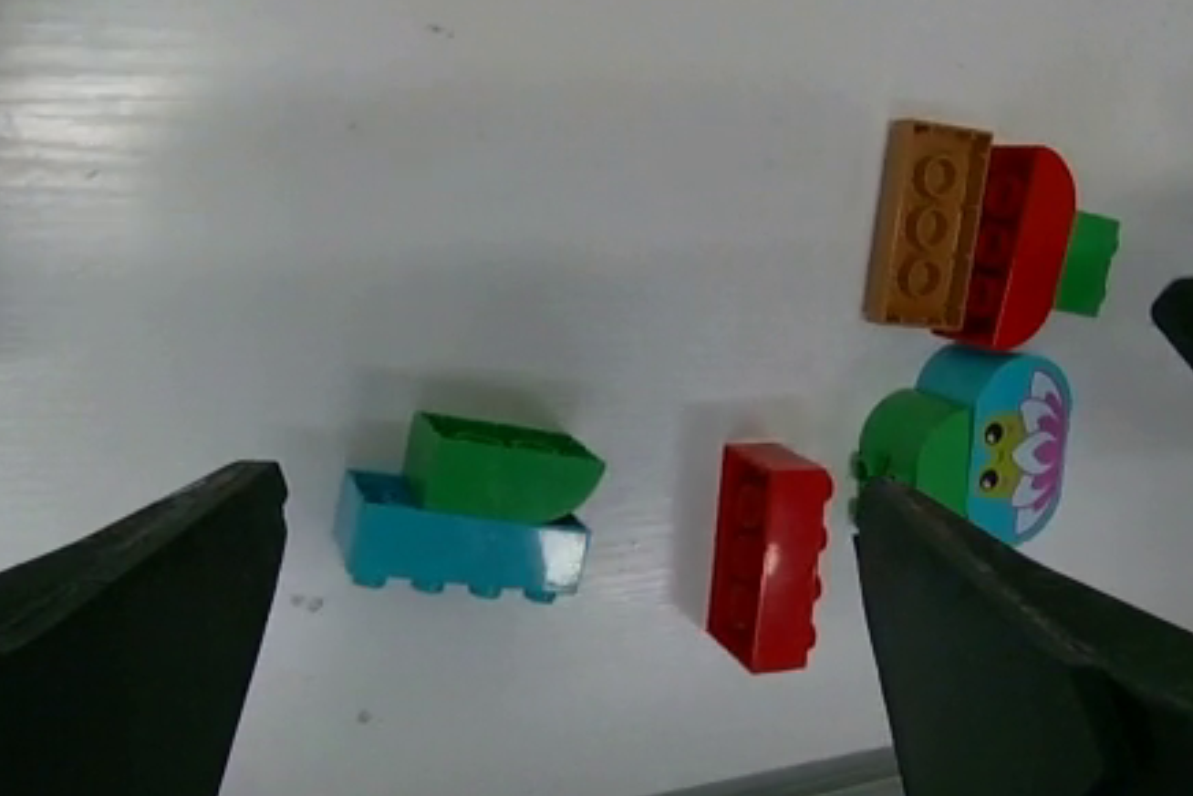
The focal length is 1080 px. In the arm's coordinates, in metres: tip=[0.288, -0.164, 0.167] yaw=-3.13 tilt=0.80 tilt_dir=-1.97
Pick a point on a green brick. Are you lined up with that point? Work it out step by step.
Green brick: at (482, 469)
Going straight down, the gripper lands at: (372, 348)
Offset right in the image ≈ 0.023 m
Offset up in the image ≈ -0.028 m
Image right, in the arm's axes = (cos(yaw), sin(yaw)) = (cos(-3.13), sin(-3.13)) = (-1.000, -0.012)
Image up, in the arm's axes = (-sin(yaw), cos(yaw)) = (0.012, -1.000)
Move = offset right × image right + offset up × image up = 0.023 × (-1.000, -0.012) + (-0.028) × (0.012, -1.000) = (-0.023, 0.028) m
Target = tip + move = (0.288, -0.164) + (-0.023, 0.028) = (0.265, -0.136) m
Distance to move = √((-0.023)² + 0.028²) = 0.036 m
Lined up (within 0.02 m)? 0.036 ≥ 0.02, so no
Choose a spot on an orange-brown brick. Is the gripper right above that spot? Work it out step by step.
Orange-brown brick: at (931, 176)
Going straight down, the gripper lands at: (372, 348)
Offset right in the image ≈ 0.174 m
Offset up in the image ≈ 0.048 m
Image right, in the arm's axes = (cos(yaw), sin(yaw)) = (cos(-3.13), sin(-3.13)) = (-1.000, -0.012)
Image up, in the arm's axes = (-sin(yaw), cos(yaw)) = (0.012, -1.000)
Move = offset right × image right + offset up × image up = 0.174 × (-1.000, -0.012) + 0.048 × (0.012, -1.000) = (-0.173, -0.050) m
Target = tip + move = (0.288, -0.164) + (-0.173, -0.050) = (0.115, -0.214) m
Distance to move = √((-0.173)² + (-0.050)²) = 0.180 m
Lined up (within 0.02 m)? 0.180 ≥ 0.02, so no
